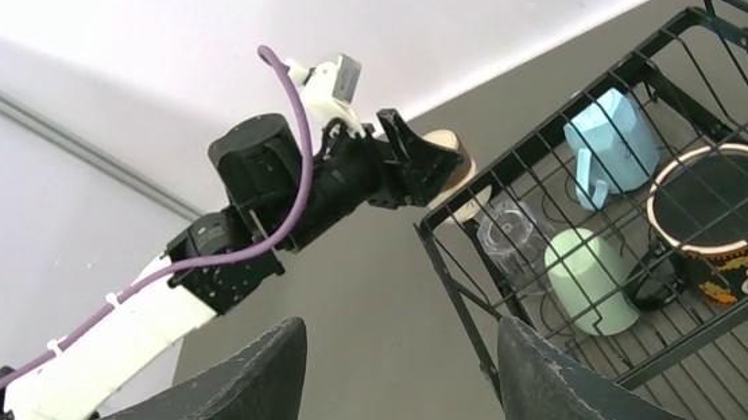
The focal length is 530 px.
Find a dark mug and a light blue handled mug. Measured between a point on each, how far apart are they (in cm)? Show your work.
Dark mug: at (720, 220), depth ≈ 40.9 cm
Light blue handled mug: at (631, 156), depth ≈ 56.5 cm
Gap in the image plane ≈ 7.8 cm
Depth gap = 56.5 − 40.9 = 15.6 cm
Distance = √(gap in the image plane² + depth gap²) = √(7.8² + 15.6²) = 17.4 cm
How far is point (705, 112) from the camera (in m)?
0.544
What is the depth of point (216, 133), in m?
1.042
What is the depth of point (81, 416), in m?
0.448
